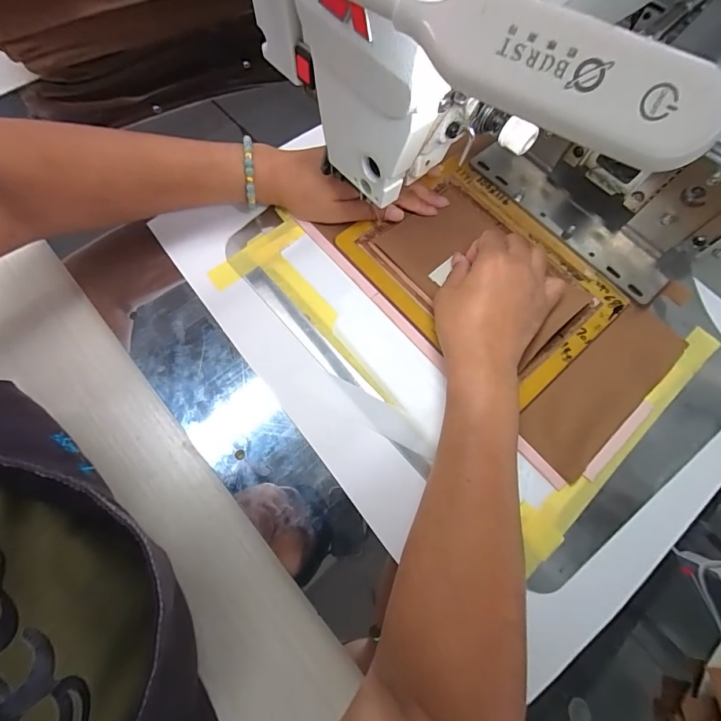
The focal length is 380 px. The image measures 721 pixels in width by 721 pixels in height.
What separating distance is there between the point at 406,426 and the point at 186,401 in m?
0.18

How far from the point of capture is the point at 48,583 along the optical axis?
0.18 metres

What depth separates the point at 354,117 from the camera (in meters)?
0.24

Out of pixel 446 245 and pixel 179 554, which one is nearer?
pixel 179 554

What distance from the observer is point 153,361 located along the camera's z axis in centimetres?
32.2

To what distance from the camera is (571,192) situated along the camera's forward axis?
0.39 meters

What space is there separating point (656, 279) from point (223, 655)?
0.48 m

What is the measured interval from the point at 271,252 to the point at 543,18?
0.935ft

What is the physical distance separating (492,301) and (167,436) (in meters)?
0.28

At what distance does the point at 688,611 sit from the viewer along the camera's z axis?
0.45 metres

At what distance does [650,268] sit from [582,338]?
0.11 m

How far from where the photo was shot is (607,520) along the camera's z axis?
29.4 cm

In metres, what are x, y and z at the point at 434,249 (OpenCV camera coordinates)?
(0.072, -0.109, 0.369)

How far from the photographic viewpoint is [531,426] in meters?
0.32

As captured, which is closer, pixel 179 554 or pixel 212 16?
pixel 179 554

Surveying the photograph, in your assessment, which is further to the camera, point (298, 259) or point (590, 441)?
point (298, 259)

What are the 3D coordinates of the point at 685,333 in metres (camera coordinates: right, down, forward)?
(0.303, -0.026, 0.353)

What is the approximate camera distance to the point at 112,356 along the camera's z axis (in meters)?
0.33

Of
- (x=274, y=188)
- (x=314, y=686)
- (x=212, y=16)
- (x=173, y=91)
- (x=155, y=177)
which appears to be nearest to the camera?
(x=314, y=686)

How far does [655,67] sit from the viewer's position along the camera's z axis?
111 millimetres

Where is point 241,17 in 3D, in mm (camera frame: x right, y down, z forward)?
(-148, -425, 469)

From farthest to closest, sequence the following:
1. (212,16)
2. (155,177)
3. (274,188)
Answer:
(212,16) → (274,188) → (155,177)

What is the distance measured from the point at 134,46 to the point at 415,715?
679 mm
